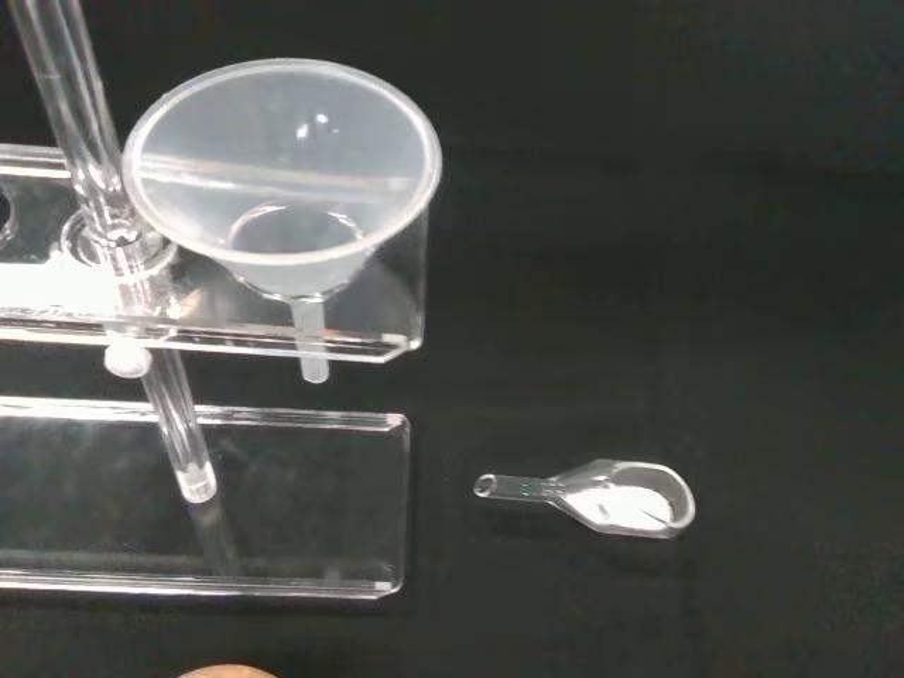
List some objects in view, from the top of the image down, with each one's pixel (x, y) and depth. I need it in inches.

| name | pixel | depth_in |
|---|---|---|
| glass tube | [54, 34] | 8.6 |
| clear plastic funnel | [286, 174] | 11.3 |
| clear acrylic rack | [164, 495] | 16.3 |
| glass weighing scoop | [622, 497] | 16.8 |

